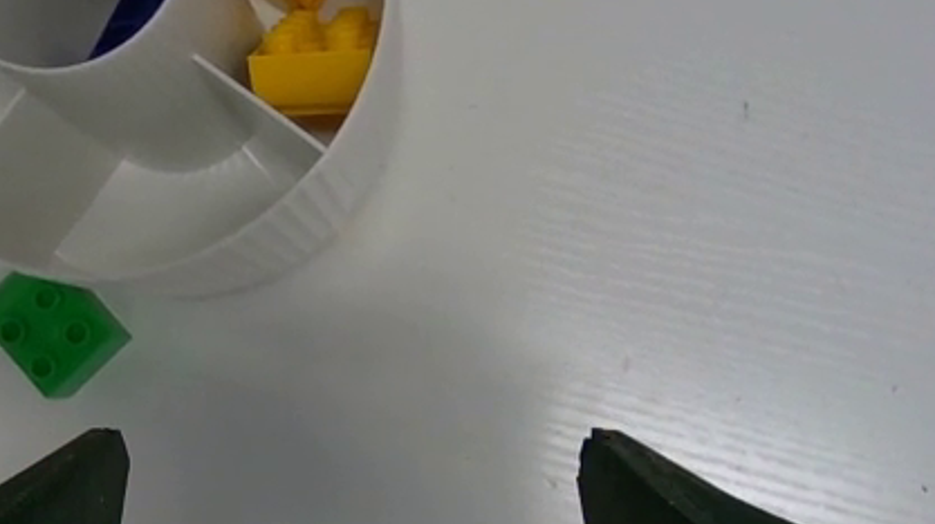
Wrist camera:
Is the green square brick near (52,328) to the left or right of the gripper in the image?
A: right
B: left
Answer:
B
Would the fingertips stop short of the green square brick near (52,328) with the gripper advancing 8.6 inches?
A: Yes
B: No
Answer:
B
